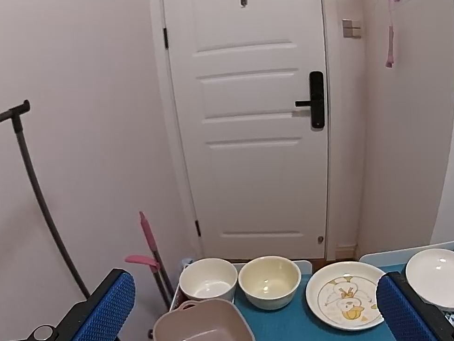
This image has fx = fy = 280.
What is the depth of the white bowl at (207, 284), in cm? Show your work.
True span ≈ 12.4 cm
Opposite edges: (179, 279), (237, 279)
Span in the image = 237 − 179 = 58 px
Depth = focal length × true span ÷ span in the image = 280 × 12.4 ÷ 58 = 59.9 cm
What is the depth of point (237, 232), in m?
1.73
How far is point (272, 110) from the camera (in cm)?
135.5
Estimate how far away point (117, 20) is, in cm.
86.9
